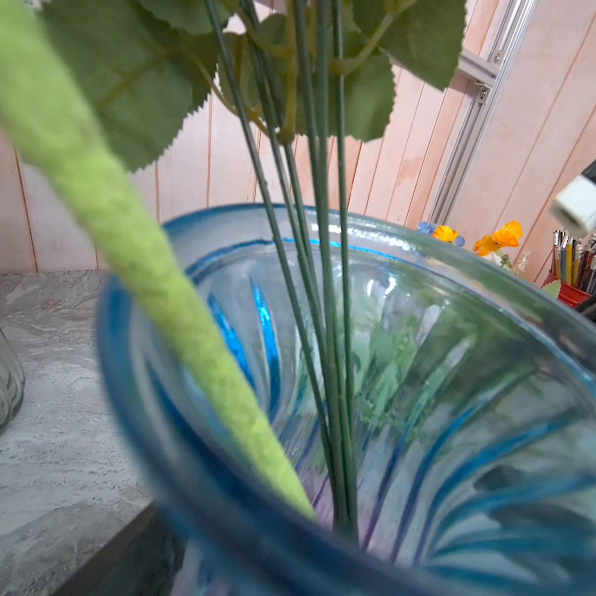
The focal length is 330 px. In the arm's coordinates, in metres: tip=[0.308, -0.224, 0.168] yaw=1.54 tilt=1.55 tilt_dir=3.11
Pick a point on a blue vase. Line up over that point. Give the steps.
Blue vase: pixel (489, 514)
Where the gripper would land: below the picture
Error right in the picture ≈ 0.047 m
Error up in the picture ≈ 0.000 m
Picture right, in the arm's axes = (cos(yaw), sin(yaw)) = (cos(1.54), sin(1.54)) = (0.031, 1.000)
Picture up, in the arm's axes = (-sin(yaw), cos(yaw)) = (-1.000, 0.031)
Move = error right × picture right + error up × picture up = 0.047 × (0.031, 1.000) + 0.000 × (-1.000, 0.031) = (0.001, 0.047) m
New position = tip + move = (0.308, -0.224) + (0.001, 0.047) = (0.309, -0.177) m
Length of the move = √(0.001² + 0.047²) = 0.047 m
Lined up before the move (within 0.02 m)? 0.047 ≥ 0.02, so no
